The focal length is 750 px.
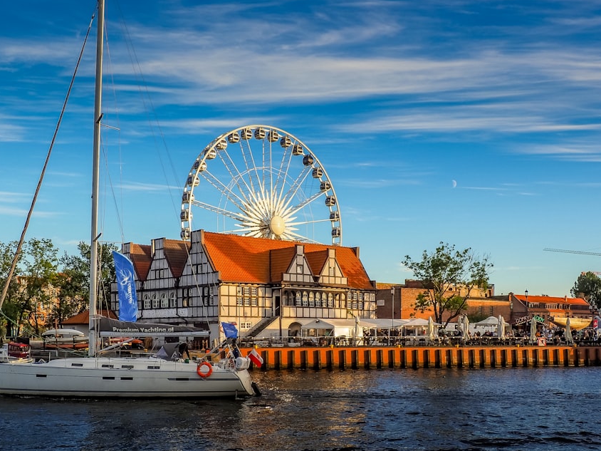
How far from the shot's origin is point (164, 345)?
1652 inches

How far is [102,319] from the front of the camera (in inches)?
1668

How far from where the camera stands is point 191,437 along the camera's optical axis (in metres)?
31.0

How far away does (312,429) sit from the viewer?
108 feet

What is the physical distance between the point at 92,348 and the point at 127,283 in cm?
409

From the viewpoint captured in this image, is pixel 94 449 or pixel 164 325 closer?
pixel 94 449

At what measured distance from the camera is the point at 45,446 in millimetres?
28537

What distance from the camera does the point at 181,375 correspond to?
132 ft

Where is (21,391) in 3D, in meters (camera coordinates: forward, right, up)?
(40.43, -15.12, -9.01)

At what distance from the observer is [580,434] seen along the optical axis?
32.9 metres

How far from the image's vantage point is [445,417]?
37.0 metres

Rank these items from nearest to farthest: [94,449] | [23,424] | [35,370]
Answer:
1. [94,449]
2. [23,424]
3. [35,370]

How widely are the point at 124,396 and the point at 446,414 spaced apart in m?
16.9

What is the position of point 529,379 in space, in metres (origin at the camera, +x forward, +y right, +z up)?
(60.06, 18.15, -12.21)

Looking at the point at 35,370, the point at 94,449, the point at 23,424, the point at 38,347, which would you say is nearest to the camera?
the point at 94,449

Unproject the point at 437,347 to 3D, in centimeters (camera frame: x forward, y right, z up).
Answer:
(7339, 1331, -1185)

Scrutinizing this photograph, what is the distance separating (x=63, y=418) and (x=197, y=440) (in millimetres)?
8205

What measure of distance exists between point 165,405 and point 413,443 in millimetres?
14698

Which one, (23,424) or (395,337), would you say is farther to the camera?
(395,337)

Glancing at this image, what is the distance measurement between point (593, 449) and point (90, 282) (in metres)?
26.7

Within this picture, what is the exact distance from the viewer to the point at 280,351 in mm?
64534

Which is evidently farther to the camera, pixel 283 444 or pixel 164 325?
pixel 164 325

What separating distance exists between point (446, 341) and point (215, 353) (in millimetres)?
40067
